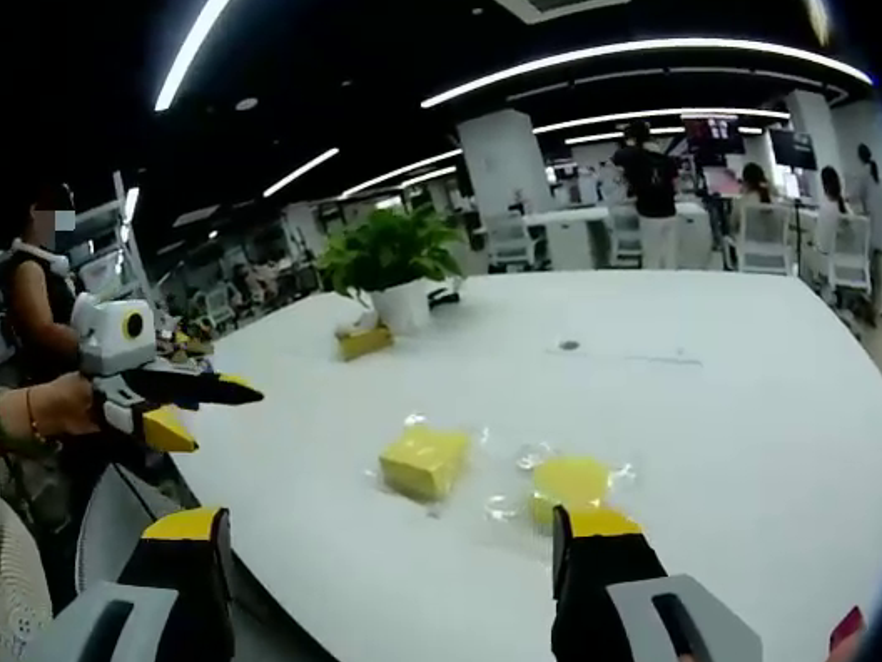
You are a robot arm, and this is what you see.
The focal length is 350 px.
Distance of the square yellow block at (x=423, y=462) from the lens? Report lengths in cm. 36.8 cm.
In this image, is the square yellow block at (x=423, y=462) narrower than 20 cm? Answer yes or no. Yes.
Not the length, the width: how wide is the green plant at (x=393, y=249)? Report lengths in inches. 7.1 in.
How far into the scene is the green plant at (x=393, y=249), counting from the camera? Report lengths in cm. 81.5 cm.
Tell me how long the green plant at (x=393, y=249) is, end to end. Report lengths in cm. 37.9 cm.
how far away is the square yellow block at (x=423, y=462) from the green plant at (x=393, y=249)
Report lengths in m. 0.580 m.
